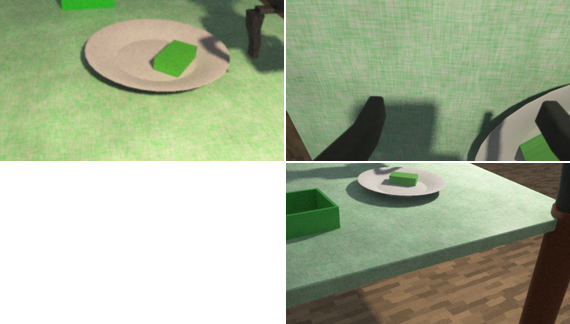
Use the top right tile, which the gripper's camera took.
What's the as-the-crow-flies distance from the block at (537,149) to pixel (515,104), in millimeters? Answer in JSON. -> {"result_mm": 50}
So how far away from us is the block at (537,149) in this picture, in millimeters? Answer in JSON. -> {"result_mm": 189}
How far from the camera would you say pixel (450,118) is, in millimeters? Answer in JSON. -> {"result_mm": 197}
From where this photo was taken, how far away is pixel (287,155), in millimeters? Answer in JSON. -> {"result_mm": 1457}
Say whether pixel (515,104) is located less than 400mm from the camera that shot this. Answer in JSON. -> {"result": true}
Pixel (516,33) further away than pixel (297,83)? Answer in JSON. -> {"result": false}
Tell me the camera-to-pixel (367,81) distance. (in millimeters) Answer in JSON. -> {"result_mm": 179}
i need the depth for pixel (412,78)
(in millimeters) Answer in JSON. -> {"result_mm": 174}
